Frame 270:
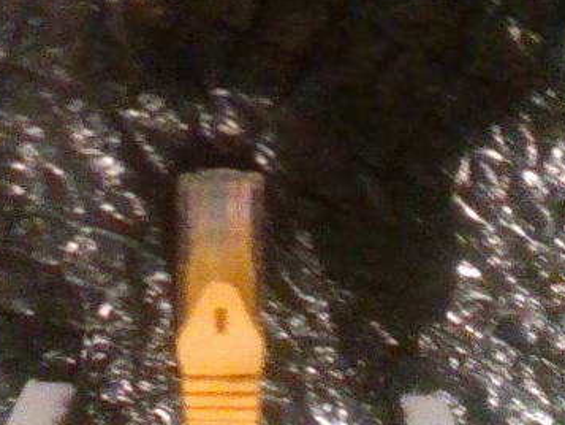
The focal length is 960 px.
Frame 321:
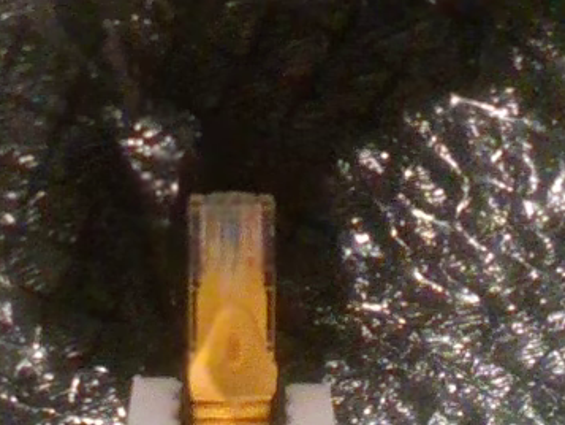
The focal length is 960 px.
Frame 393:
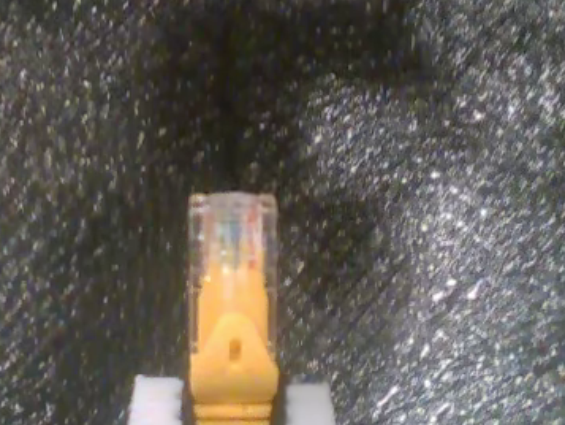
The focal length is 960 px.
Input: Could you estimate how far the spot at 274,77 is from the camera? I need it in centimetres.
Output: 37.5 cm
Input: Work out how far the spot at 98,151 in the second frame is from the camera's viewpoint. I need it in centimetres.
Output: 13.2 cm
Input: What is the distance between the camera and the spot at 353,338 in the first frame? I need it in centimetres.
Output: 14.7 cm
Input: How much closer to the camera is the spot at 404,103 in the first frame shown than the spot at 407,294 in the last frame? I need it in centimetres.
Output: 23.9 cm
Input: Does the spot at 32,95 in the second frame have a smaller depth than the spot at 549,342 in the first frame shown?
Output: yes
